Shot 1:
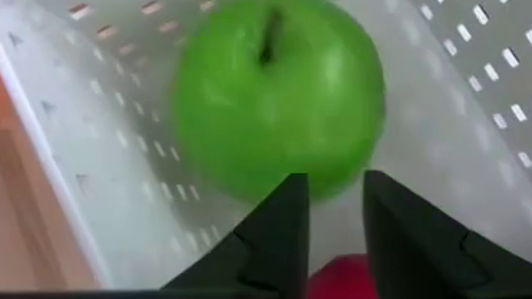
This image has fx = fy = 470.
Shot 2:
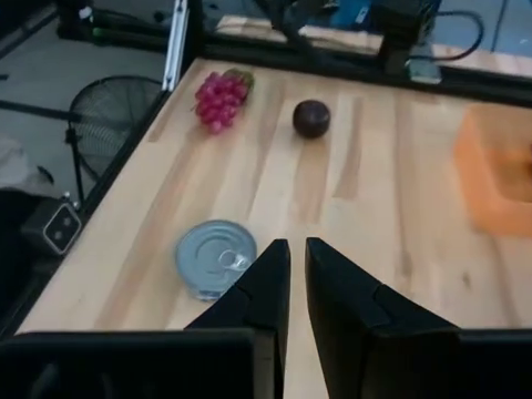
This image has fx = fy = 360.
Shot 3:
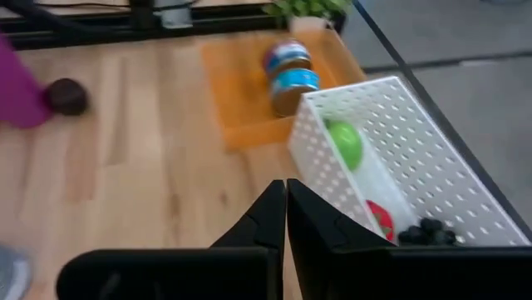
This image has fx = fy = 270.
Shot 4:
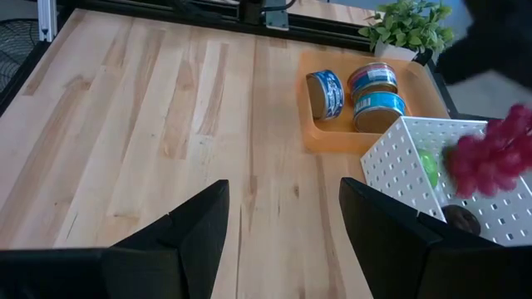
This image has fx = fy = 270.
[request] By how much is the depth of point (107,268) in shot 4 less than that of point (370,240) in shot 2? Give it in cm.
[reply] 39.6cm
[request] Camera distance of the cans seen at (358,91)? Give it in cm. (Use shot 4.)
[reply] 47.9cm
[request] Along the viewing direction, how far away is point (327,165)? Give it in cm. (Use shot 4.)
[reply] 44.6cm
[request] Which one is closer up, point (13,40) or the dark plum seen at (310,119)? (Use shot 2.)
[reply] the dark plum seen at (310,119)
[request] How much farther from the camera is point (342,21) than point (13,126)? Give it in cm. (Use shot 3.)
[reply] 18.5cm
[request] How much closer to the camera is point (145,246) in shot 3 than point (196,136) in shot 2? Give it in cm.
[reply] 19.8cm
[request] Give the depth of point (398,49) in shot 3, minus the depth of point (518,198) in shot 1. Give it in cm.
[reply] 181.1cm
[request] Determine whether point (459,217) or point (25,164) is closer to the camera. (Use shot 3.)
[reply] point (459,217)
